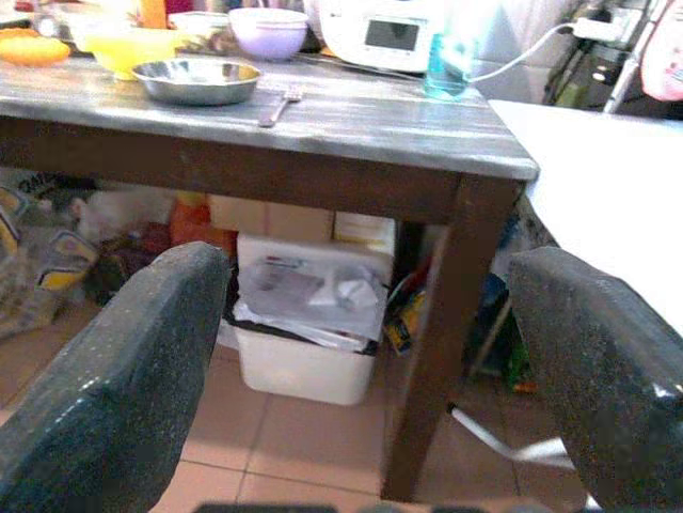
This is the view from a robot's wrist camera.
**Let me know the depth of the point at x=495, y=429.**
~955 millimetres

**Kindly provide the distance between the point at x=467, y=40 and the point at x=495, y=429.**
~788 millimetres

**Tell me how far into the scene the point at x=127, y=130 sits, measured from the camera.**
~497 millimetres

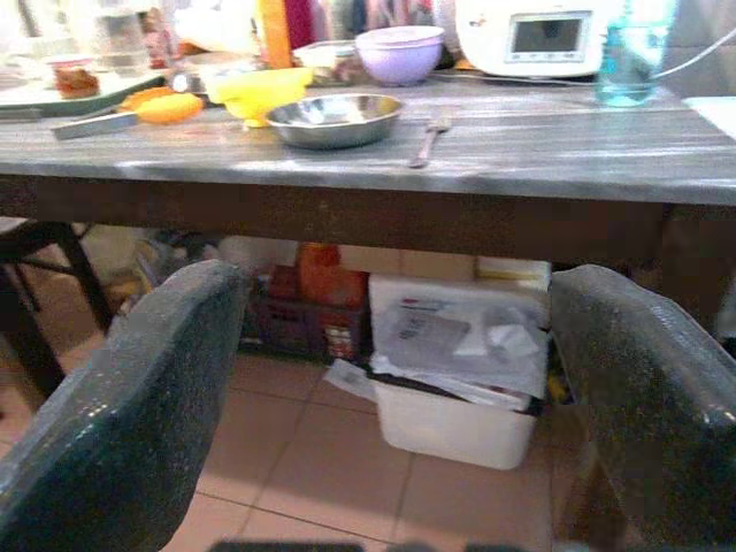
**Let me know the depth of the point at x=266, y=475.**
~946 millimetres

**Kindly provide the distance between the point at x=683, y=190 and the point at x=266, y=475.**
~882 millimetres

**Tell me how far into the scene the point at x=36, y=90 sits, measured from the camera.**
~840 millimetres

